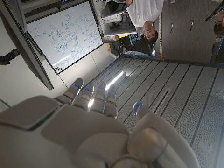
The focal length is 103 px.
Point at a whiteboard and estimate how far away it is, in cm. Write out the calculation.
Pixel: (64, 34)
Edge pixels: (39, 50), (97, 27)
Size in the image = √((97 − 39)² + (50 − 27)²) = 62 px
True size ≈ 109.8 cm
Depth = focal length × true size / size in the image = 103 × 109.8 / 62 = 182.4 cm
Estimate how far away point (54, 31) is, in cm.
161.8
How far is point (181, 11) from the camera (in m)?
1.554
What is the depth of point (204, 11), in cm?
139.7
